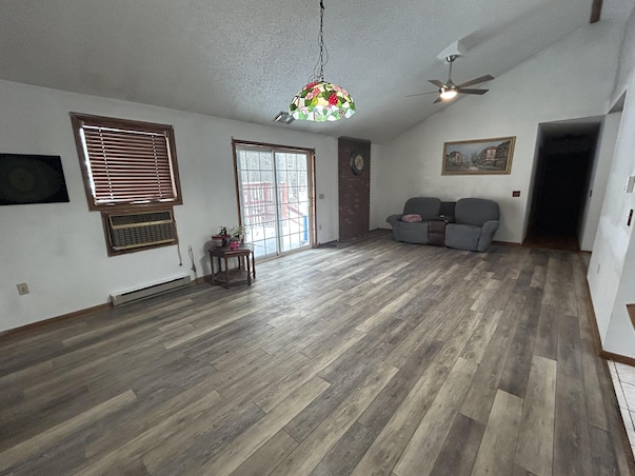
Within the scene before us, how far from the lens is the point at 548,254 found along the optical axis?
480 centimetres

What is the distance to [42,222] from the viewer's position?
254 cm

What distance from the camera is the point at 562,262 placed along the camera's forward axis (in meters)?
4.32

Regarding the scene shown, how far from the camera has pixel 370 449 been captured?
1395mm

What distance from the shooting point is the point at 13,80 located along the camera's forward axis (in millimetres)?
2295

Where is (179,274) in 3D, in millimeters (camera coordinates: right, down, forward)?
(-1879, 496, 3578)

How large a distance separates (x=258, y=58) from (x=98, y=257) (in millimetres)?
2775

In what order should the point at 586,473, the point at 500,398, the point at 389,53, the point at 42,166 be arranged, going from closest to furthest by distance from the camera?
the point at 586,473 < the point at 500,398 < the point at 42,166 < the point at 389,53

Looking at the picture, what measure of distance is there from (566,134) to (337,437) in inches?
316

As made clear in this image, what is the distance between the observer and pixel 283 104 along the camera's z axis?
3805 mm

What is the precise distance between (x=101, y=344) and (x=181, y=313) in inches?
28.4

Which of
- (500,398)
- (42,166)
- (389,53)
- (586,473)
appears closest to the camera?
(586,473)

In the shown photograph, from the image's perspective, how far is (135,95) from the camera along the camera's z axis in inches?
114

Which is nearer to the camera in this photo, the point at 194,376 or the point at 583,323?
the point at 194,376

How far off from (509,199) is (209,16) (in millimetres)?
5686

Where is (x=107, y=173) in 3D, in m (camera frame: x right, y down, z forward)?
(-2.31, -0.71, 2.90)

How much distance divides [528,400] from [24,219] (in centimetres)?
431

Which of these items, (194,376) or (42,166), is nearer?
(194,376)

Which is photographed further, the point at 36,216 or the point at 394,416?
the point at 36,216

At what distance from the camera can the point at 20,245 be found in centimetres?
244

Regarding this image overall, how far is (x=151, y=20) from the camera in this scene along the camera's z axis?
2.15 metres

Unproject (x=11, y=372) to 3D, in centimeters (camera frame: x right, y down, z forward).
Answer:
(-237, 104, 199)

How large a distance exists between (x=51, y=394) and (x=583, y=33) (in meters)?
7.78
